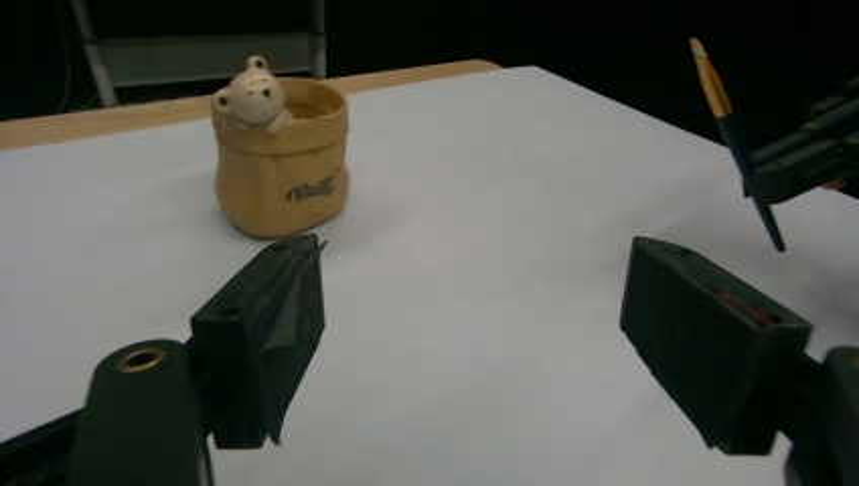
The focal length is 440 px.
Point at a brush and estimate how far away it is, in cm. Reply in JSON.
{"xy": [736, 132], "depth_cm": 22.7}
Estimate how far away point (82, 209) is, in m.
0.277
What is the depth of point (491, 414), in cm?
20.6
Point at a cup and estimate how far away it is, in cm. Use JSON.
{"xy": [284, 167], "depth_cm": 25.2}
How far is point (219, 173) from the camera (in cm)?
26.5
